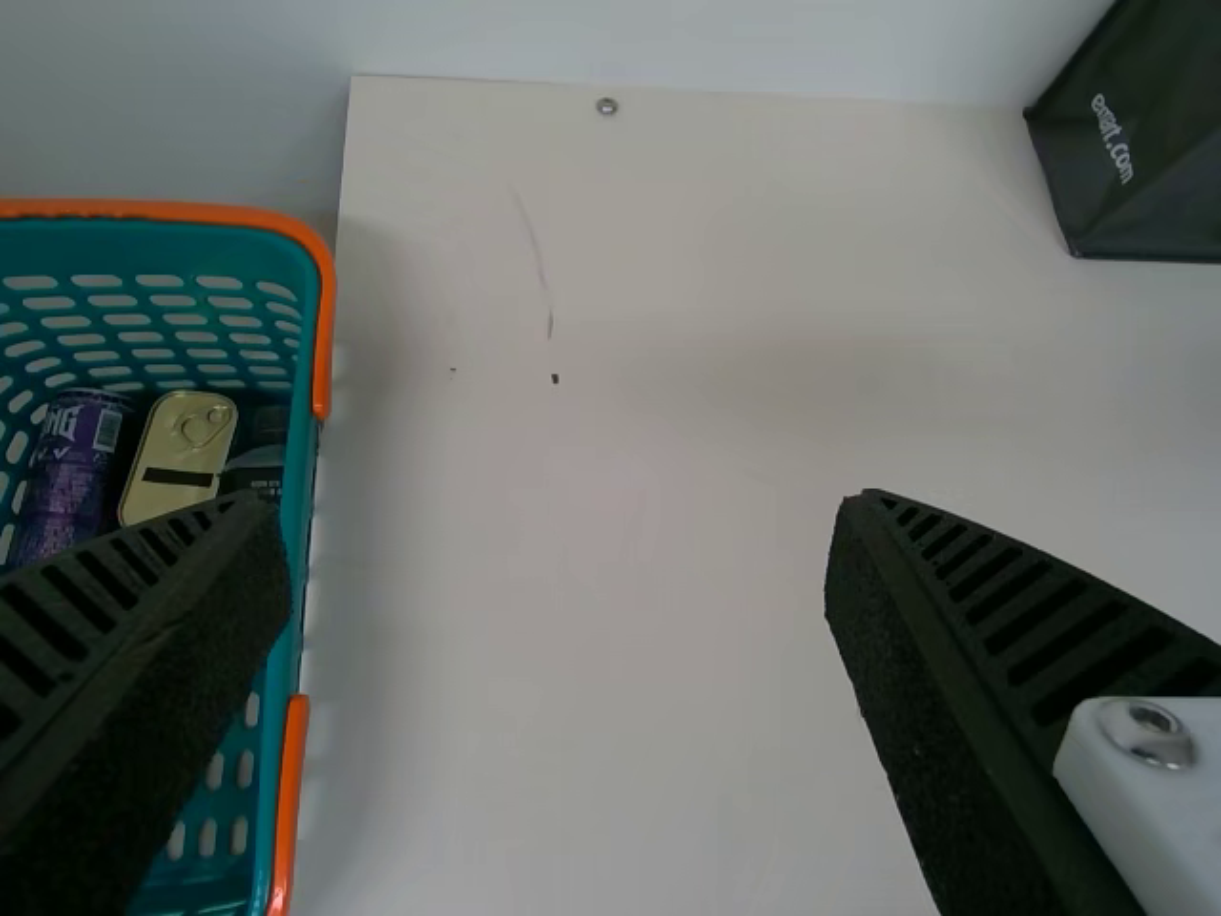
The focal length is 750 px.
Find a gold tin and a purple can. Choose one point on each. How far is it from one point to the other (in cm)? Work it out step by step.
Gold tin: pixel (182, 460), depth ≈ 48.1 cm
Purple can: pixel (71, 476), depth ≈ 46.1 cm
Offset in the image plane ≈ 6.0 cm
Depth offset = 48.1 - 46.1 = 2.0 cm
Total distance = √(offset in the image plane² + depth offset²) = √(6.0² + 2.0²) = 6.3 cm
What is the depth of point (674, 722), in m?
0.369
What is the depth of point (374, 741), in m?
0.352
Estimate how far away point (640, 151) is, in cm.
49.9
